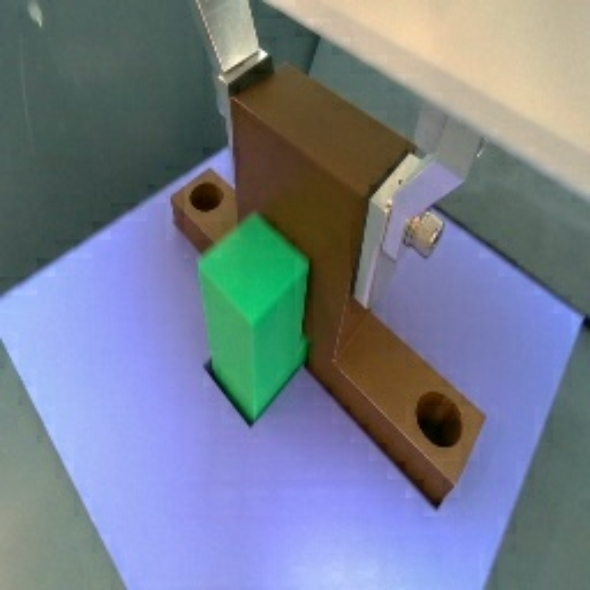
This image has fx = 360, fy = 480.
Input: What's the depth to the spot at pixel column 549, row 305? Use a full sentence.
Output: The distance from the camera to the spot at pixel column 549, row 305 is 20.7cm.
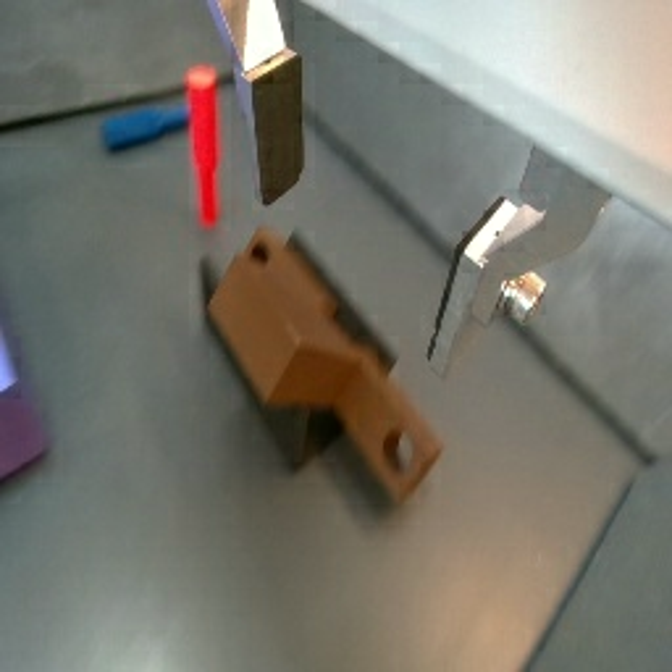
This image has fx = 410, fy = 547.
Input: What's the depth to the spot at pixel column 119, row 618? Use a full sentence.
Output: The distance from the camera to the spot at pixel column 119, row 618 is 21.1cm.
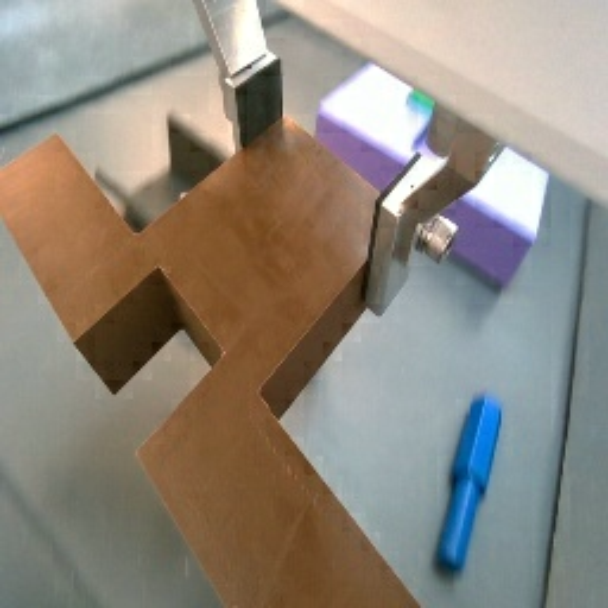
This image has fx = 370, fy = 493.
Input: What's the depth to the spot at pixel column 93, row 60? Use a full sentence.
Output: The distance from the camera to the spot at pixel column 93, row 60 is 43.2cm.
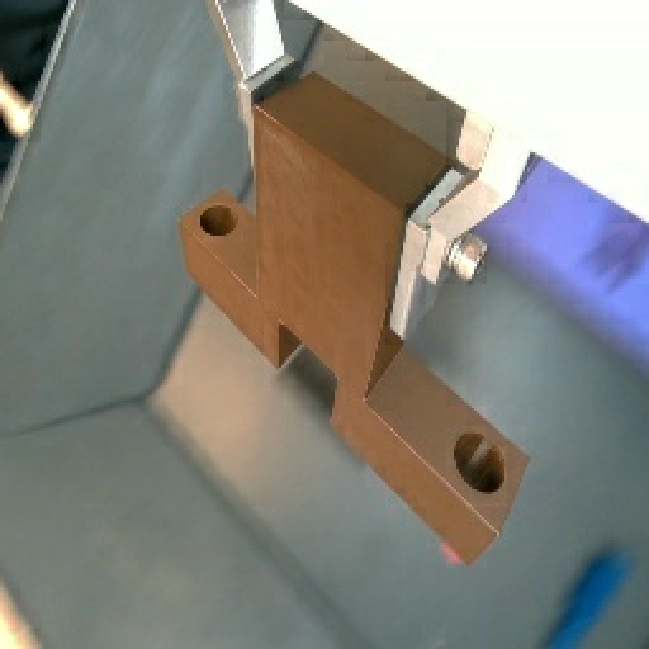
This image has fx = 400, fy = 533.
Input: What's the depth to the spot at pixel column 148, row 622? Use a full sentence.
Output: The distance from the camera to the spot at pixel column 148, row 622 is 41.5cm.
